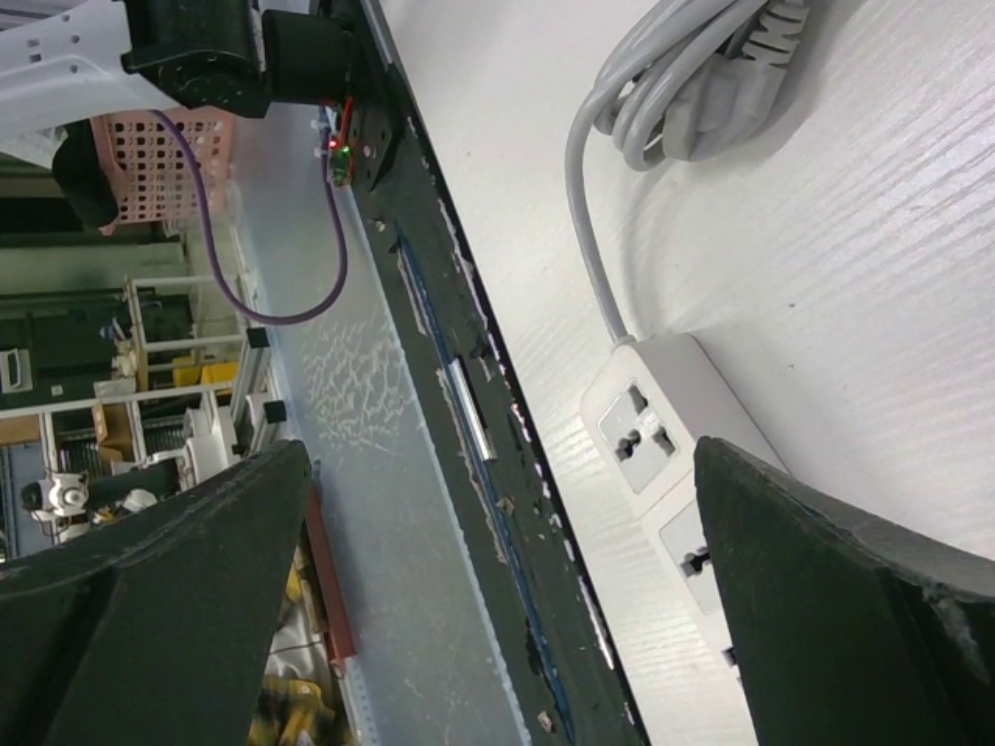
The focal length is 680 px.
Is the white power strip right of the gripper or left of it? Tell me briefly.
Right!
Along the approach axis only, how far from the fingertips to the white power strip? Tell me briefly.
Approx. 6.3 centimeters.
